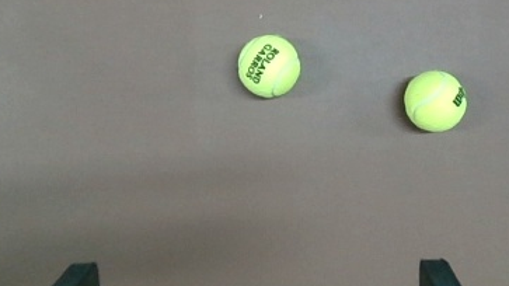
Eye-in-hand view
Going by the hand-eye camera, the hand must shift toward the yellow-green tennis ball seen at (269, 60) up.
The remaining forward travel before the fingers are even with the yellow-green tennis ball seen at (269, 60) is 41.8 centimetres.
